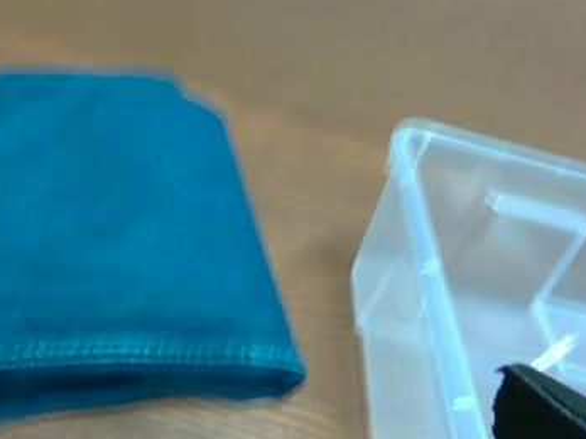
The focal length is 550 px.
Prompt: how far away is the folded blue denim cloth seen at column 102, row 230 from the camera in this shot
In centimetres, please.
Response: ~34.5cm

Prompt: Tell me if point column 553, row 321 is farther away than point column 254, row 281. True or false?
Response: True

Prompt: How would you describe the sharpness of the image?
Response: Soft and somewhat blurry

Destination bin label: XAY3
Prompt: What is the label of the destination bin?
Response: XAY3

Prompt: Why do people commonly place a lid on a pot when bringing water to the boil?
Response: A lid traps heat, so the water boils sooner.

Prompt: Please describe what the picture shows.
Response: A folded blue cloth lies on a brown surface to the left of an open, translucent container, with part of a dark object visible in the lower right corner.

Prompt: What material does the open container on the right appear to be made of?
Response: Translucent plastic

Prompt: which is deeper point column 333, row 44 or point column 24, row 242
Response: Point column 333, row 44

